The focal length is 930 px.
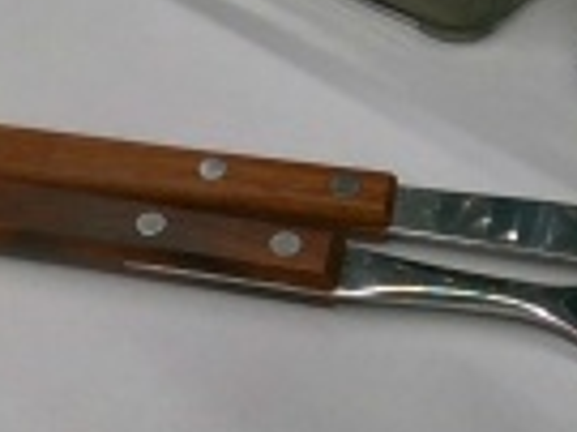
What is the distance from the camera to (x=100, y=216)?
0.603 feet

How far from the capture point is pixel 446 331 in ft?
0.58

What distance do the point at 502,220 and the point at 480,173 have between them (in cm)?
1.9

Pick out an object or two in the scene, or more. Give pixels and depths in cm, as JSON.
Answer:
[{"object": "wooden-handled knife", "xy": [271, 181], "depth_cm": 18.9}]

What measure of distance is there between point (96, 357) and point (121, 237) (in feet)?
0.08

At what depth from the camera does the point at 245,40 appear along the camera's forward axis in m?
0.24

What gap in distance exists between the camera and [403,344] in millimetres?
174

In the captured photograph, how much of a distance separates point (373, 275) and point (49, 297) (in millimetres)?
63

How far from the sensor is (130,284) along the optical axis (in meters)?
0.18

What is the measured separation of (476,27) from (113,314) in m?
0.11

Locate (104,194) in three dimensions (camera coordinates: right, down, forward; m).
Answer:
(-0.038, -0.004, 0.189)

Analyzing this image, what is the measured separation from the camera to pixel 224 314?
0.18 metres

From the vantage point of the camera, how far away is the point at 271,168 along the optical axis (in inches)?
7.54

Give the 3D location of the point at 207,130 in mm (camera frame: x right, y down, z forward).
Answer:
(-19, -19, 215)

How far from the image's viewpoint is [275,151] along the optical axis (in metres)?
0.21
